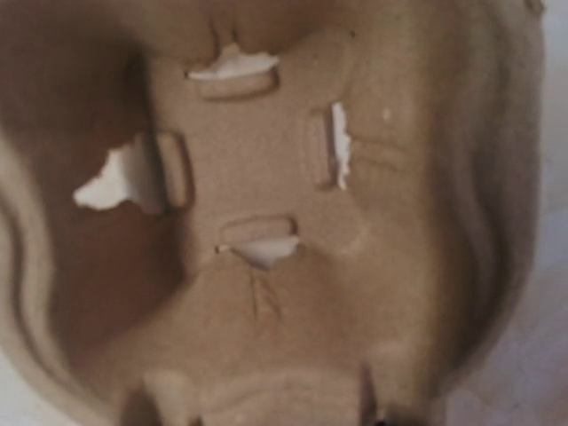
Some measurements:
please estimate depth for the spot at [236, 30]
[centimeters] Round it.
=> 9 cm
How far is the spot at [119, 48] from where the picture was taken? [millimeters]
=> 90 mm
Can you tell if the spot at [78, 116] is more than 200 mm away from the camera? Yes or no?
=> No
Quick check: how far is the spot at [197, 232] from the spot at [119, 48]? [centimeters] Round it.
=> 5 cm
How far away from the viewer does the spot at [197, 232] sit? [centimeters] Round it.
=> 12 cm
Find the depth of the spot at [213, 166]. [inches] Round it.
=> 4 in
